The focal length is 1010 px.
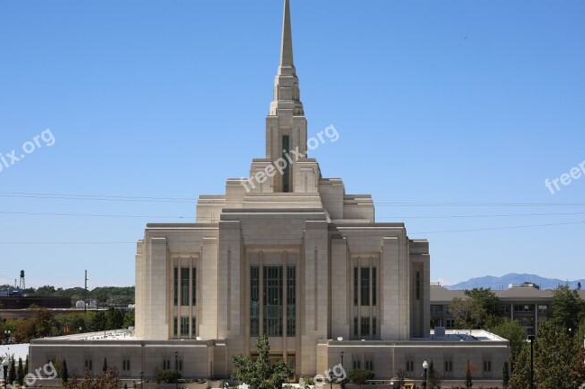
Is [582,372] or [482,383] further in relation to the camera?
[482,383]

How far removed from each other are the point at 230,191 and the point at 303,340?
48.6 feet

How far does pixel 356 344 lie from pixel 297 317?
484 cm

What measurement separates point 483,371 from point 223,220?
2037 centimetres

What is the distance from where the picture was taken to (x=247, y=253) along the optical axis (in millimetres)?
70345

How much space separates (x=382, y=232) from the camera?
70.9 m

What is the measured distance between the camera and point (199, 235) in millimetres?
71668

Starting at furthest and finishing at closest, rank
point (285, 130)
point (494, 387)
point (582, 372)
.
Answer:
point (285, 130)
point (494, 387)
point (582, 372)

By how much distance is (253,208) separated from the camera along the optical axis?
7077 cm

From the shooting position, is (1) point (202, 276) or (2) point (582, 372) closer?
(2) point (582, 372)

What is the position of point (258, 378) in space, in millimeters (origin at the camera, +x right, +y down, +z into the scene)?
(-1268, 6829, 37396)

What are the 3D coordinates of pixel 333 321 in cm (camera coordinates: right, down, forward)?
(284, 887, 7060)

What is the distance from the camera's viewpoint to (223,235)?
228ft

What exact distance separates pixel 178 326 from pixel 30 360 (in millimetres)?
10250

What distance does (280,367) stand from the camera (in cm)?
3822

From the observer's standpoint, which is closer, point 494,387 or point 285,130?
point 494,387

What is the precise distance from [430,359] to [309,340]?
8.37m

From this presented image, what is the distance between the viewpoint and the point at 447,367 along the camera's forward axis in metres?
66.8

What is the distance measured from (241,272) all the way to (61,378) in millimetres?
13773

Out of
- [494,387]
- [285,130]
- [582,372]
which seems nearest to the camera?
[582,372]

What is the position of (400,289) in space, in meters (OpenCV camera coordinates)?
(7.60, 6.69, 70.74)

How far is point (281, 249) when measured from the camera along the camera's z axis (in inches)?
2770

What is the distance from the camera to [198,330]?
2802 inches
